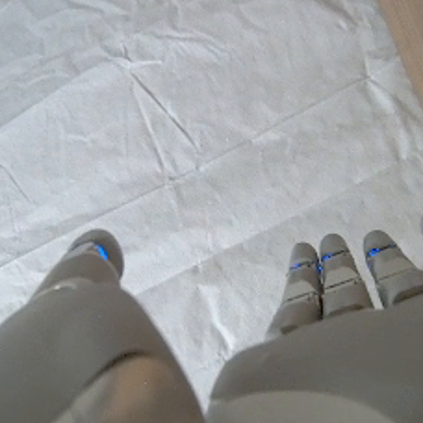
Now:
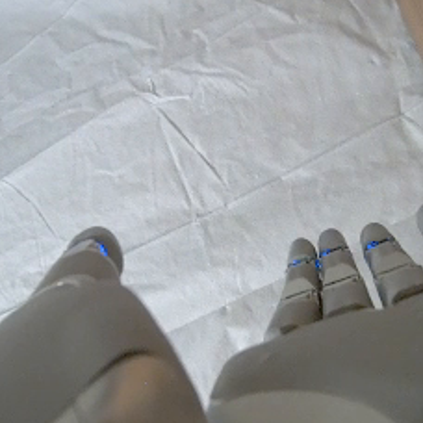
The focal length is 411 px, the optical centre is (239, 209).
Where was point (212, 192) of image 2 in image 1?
[184, 155]
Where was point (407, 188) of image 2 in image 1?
[371, 148]
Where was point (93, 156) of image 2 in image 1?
[66, 122]
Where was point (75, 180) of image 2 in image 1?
[48, 146]
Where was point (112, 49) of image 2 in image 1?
[84, 14]
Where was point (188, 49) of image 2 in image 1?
[160, 14]
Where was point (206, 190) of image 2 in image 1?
[178, 153]
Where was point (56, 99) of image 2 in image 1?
[29, 65]
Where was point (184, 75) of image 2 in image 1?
[156, 40]
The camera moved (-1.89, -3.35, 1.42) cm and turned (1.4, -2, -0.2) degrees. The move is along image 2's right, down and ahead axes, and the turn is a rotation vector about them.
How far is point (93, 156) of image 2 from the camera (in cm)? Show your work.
Match in image 1: (66, 122)
Lens distortion: small, but non-square pixels can throw off triangulation
Depth: about 61.8 cm
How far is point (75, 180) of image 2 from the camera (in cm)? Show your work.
Match in image 1: (48, 146)
Lens distortion: small, but non-square pixels can throw off triangulation
Depth: about 62.3 cm
